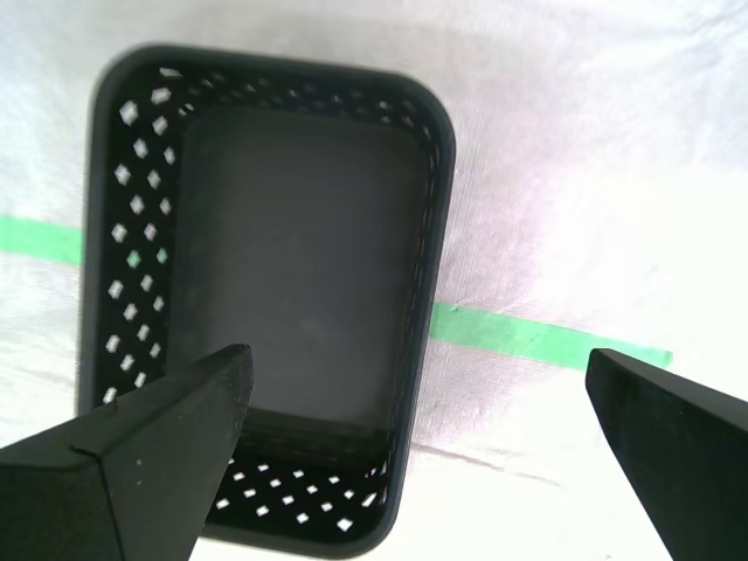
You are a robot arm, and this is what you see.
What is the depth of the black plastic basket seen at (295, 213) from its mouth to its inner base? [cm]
around 5.4 centimeters
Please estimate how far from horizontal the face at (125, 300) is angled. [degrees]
around 87°
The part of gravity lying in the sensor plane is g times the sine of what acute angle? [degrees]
around 9°
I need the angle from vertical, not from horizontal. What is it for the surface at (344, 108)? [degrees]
around 6°
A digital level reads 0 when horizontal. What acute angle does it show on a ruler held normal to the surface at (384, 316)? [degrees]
around 89°
